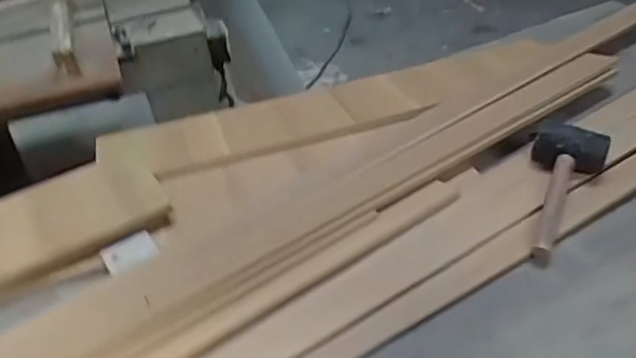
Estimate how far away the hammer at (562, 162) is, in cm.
89.3
